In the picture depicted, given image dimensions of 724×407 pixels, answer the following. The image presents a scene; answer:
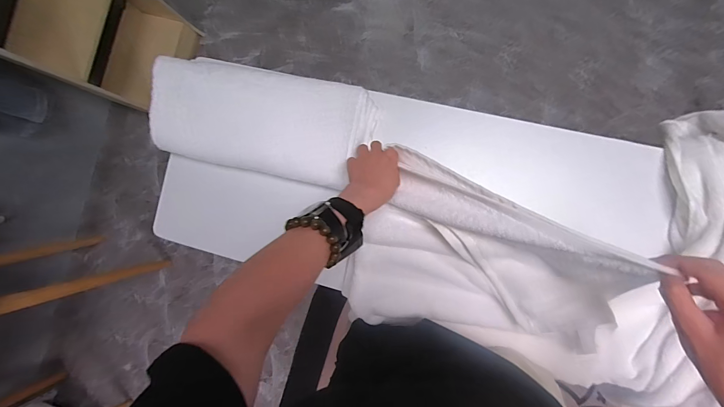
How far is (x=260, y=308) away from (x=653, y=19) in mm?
1759

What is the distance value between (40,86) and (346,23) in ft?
3.791

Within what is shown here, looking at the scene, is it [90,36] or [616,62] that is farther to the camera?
[616,62]

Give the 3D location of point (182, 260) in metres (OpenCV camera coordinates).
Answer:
(-0.792, 0.251, 1.469)

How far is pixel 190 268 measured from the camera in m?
1.482

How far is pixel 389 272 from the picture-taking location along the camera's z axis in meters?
0.592

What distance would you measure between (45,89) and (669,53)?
231.9cm

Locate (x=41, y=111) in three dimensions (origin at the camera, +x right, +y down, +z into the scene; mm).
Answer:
(-1062, -306, 1102)

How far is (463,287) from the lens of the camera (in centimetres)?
56.7

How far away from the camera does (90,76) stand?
1137mm

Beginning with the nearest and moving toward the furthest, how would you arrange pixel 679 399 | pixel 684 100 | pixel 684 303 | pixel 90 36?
pixel 684 303
pixel 679 399
pixel 90 36
pixel 684 100

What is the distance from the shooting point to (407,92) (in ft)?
4.620

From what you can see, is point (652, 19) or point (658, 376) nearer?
point (658, 376)

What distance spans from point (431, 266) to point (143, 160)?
1.469 m

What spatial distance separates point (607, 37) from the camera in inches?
51.92

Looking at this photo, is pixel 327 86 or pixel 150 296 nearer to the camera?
pixel 327 86

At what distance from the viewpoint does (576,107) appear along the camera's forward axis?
1.307 metres

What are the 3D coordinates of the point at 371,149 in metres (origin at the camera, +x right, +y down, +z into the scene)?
(0.016, -0.089, 0.550)

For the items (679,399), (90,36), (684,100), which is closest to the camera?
(679,399)

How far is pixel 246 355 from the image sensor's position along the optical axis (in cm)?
25.4

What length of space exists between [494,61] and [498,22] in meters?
0.161

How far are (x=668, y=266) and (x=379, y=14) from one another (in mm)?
1399

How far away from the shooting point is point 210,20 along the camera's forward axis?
1.536 metres
